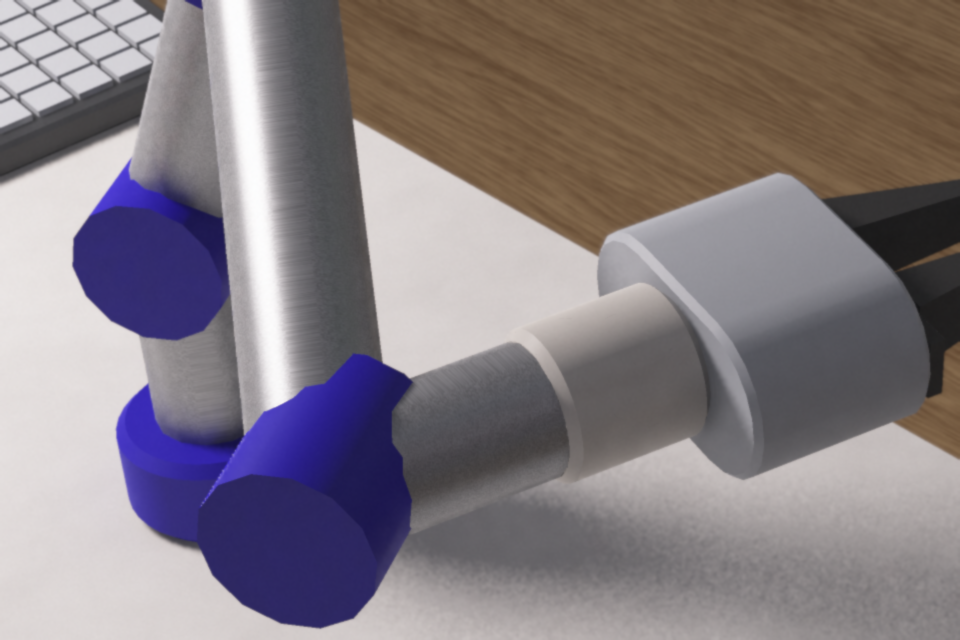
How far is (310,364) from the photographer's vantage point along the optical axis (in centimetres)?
120.3

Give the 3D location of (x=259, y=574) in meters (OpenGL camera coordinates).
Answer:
(-0.063, -0.073, -1.189)

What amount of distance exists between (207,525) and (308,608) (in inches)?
1.49

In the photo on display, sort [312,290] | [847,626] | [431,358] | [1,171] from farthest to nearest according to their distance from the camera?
[1,171]
[431,358]
[847,626]
[312,290]

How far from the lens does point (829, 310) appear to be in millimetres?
1221

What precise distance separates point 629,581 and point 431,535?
78 millimetres

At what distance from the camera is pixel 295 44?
4.183ft

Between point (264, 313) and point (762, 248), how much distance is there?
5.95 inches

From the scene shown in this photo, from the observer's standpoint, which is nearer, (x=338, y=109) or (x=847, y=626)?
(x=338, y=109)

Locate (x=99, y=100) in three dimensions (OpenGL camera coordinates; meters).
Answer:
(-0.156, 0.090, -1.699)

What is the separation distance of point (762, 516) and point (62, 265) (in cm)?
33.3

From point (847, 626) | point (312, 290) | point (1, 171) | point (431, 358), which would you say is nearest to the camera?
point (312, 290)

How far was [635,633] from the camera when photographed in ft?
4.590

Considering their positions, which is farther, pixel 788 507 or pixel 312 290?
pixel 788 507

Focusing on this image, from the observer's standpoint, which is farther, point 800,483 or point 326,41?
point 800,483

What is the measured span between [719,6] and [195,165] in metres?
2.145

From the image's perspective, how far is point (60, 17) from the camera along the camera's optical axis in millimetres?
1753

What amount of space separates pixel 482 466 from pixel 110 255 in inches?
9.87

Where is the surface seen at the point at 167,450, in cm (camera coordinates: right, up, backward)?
(-11.0, -4.6, -145.7)

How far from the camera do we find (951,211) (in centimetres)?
129.0

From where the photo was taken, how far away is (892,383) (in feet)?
4.026

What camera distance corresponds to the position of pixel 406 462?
1.190 metres

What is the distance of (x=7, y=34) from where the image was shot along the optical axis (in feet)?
5.729
